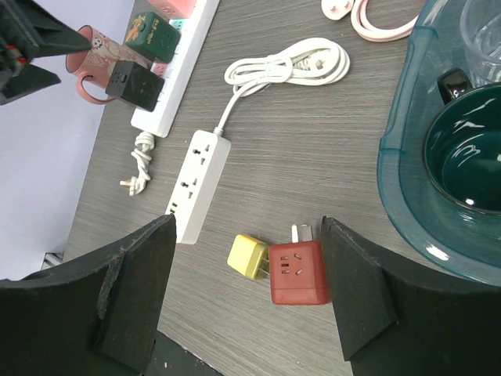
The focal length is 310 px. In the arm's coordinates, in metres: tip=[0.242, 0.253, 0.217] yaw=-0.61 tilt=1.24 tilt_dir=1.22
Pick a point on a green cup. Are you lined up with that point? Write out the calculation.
Green cup: pixel (462, 145)
Going straight down, the gripper lands at: (365, 251)
Error right in the picture ~ 0.096 m
Error up in the picture ~ 0.085 m
Picture right, in the arm's axes = (cos(yaw), sin(yaw)) = (cos(-0.61), sin(-0.61)) = (0.820, -0.573)
Picture up, in the arm's axes = (-sin(yaw), cos(yaw)) = (0.573, 0.820)
Move = error right * picture right + error up * picture up = 0.096 * (0.820, -0.573) + 0.085 * (0.573, 0.820) = (0.127, 0.015) m
Target = tip + move = (0.242, 0.253) + (0.127, 0.015) = (0.369, 0.268) m
Length of the move = sqrt(0.127**2 + 0.015**2) = 0.128 m
Lined up (within 0.02 m)? 0.128 >= 0.02, so no
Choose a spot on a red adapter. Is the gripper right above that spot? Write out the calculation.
Red adapter: pixel (298, 276)
Going straight down, the gripper lands at: (365, 251)
Error right in the picture ~ -0.046 m
Error up in the picture ~ -0.023 m
Picture right, in the arm's axes = (cos(yaw), sin(yaw)) = (cos(-0.61), sin(-0.61)) = (0.820, -0.573)
Picture up, in the arm's axes = (-sin(yaw), cos(yaw)) = (0.573, 0.820)
Move = error right * picture right + error up * picture up = -0.046 * (0.820, -0.573) + (-0.023) * (0.573, 0.820) = (-0.051, 0.007) m
Target = tip + move = (0.242, 0.253) + (-0.051, 0.007) = (0.191, 0.260) m
Length of the move = sqrt((-0.051)**2 + 0.007**2) = 0.051 m
Lined up (within 0.02 m)? 0.051 >= 0.02, so no
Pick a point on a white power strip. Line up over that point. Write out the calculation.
White power strip: pixel (207, 153)
Going straight down, the gripper lands at: (365, 251)
Error right in the picture ~ -0.186 m
Error up in the picture ~ 0.135 m
Picture right, in the arm's axes = (cos(yaw), sin(yaw)) = (cos(-0.61), sin(-0.61)) = (0.820, -0.573)
Picture up, in the arm's axes = (-sin(yaw), cos(yaw)) = (0.573, 0.820)
Move = error right * picture right + error up * picture up = -0.186 * (0.820, -0.573) + 0.135 * (0.573, 0.820) = (-0.075, 0.217) m
Target = tip + move = (0.242, 0.253) + (-0.075, 0.217) = (0.167, 0.470) m
Length of the move = sqrt((-0.075)**2 + 0.217**2) = 0.230 m
Lined up already (within 0.02 m)? 0.230 >= 0.02, so no
